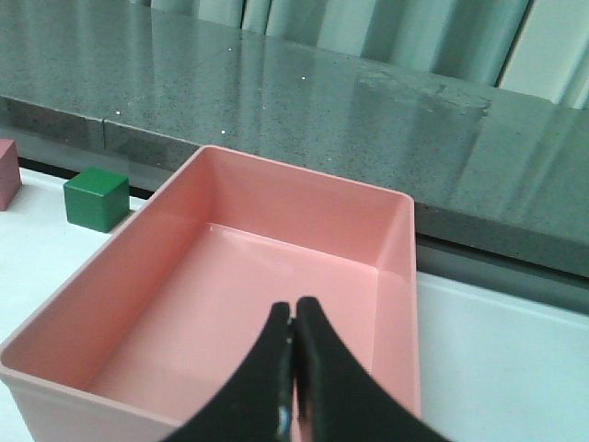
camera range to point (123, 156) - 55.2 centimetres
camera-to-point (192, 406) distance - 35.0 centimetres
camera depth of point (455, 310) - 50.6 centimetres
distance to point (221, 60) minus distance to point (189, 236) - 32.1 centimetres
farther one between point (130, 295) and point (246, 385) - Point (130, 295)
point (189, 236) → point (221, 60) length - 43.9 centimetres
